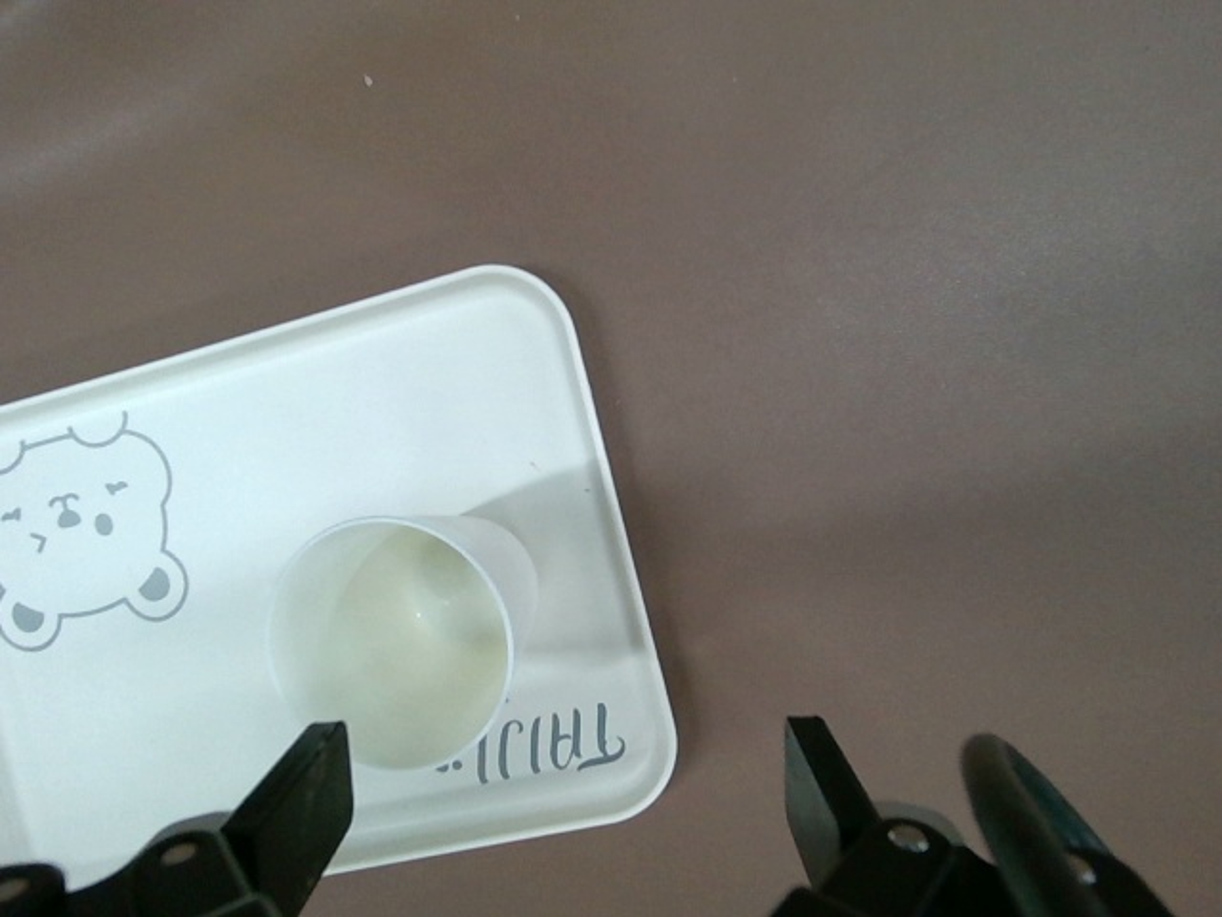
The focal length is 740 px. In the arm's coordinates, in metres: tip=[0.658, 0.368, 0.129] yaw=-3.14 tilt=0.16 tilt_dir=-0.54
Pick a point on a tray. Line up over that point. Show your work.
Tray: at (163, 486)
Where the gripper would land: (629, 601)
Gap right in the picture ≈ -0.201 m
Gap up in the picture ≈ 0.045 m
Picture right, in the arm's axes = (cos(yaw), sin(yaw)) = (cos(-3.14), sin(-3.14)) = (-1.000, -0.002)
Picture up, in the arm's axes = (-sin(yaw), cos(yaw)) = (0.002, -1.000)
Move = gap right × picture right + gap up × picture up = -0.201 × (-1.000, -0.002) + 0.045 × (0.002, -1.000) = (0.201, -0.045) m
Goal = tip + move = (0.658, 0.368) + (0.201, -0.045) = (0.859, 0.323) m
Distance to move = √(0.201² + (-0.045)²) = 0.206 m
Lined up already (within 0.02 m)? 0.206 ≥ 0.02, so no
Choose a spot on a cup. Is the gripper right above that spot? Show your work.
Cup: at (401, 616)
Where the gripper would land: (629, 601)
Gap right in the picture ≈ -0.095 m
Gap up in the picture ≈ -0.009 m
Picture right, in the arm's axes = (cos(yaw), sin(yaw)) = (cos(-3.14), sin(-3.14)) = (-1.000, -0.002)
Picture up, in the arm's axes = (-sin(yaw), cos(yaw)) = (0.002, -1.000)
Move = gap right × picture right + gap up × picture up = -0.095 × (-1.000, -0.002) + (-0.009) × (0.002, -1.000) = (0.095, 0.009) m
Goal = tip + move = (0.658, 0.368) + (0.095, 0.009) = (0.753, 0.377) m
Distance to move = √(0.095² + 0.009²) = 0.095 m
Lined up (within 0.02 m)? 0.095 ≥ 0.02, so no
